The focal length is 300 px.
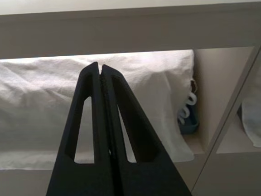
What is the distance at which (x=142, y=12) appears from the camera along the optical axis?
0.522 meters

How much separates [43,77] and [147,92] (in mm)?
298

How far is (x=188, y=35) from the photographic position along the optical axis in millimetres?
580

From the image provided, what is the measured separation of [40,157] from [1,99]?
207mm

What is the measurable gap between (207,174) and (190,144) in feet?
0.504

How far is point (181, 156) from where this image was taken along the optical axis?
0.908 metres

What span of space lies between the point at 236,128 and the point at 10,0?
0.785 metres

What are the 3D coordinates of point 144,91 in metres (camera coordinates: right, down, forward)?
(0.035, -0.020, 0.826)

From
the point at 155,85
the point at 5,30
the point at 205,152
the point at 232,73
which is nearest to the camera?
the point at 5,30

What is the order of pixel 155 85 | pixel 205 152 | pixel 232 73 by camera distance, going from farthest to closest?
pixel 205 152 → pixel 155 85 → pixel 232 73

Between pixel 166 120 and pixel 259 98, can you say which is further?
pixel 259 98

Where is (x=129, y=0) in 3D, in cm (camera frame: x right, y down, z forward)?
(-0.5, -17.6, 53.1)

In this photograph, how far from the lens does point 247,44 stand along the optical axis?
2.059ft

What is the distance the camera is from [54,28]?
51.1 cm

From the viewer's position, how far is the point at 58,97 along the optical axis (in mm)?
809

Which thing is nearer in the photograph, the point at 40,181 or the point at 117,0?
the point at 117,0

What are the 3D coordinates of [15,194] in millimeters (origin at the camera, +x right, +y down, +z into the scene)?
(-393, 333, 963)

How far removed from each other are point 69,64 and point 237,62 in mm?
432

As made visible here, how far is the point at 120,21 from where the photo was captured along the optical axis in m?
0.526

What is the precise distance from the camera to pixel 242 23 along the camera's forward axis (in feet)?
1.907

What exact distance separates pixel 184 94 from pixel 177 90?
0.103ft

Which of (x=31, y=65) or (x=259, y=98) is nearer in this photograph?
(x=31, y=65)

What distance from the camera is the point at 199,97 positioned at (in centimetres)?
91.0
